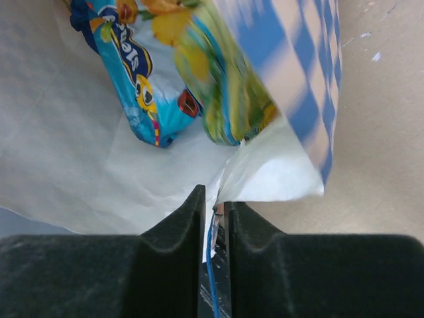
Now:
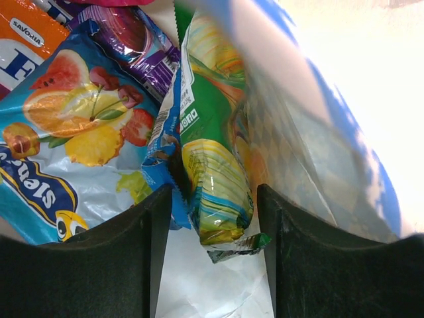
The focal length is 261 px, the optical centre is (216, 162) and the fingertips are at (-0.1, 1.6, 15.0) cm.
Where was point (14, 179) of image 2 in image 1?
[118, 41]
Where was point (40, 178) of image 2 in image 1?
[132, 44]
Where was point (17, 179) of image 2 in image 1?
[119, 41]
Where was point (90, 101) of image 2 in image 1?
out of view
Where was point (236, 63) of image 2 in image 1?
out of view
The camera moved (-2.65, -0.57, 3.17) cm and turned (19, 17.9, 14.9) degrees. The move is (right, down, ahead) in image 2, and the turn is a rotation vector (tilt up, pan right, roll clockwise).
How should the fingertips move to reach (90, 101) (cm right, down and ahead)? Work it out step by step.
In image 1: out of view, so can't triangulate
Estimated depth ≈ 18.5 cm
Right of the camera = (x - centre x) * depth / focal length = (90 - 216) * 18.5 / 261 = -8.9 cm
Down from the camera = (y - centre y) * depth / focal length = (101 - 162) * 18.5 / 261 = -4.3 cm
From the fingertips = (right, down, depth) - fingertips = (-8.9, -4.3, 18.5) - (-0.1, 1.6, 15.0) = (-8.8, -5.9, 3.5) cm
If I closed now, would that point be between the fingertips? no
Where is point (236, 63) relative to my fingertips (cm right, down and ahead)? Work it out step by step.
In image 1: out of view, so can't triangulate
Estimated depth ≈ 15.1 cm
Right of the camera = (x - centre x) * depth / focal length = (236 - 216) * 15.1 / 261 = 1.2 cm
Down from the camera = (y - centre y) * depth / focal length = (63 - 162) * 15.1 / 261 = -5.7 cm
From the fingertips = (right, down, depth) - fingertips = (1.2, -5.7, 15.1) - (-0.1, 1.6, 15.0) = (1.3, -7.3, 0.1) cm
If I closed now, would that point be between the fingertips? no
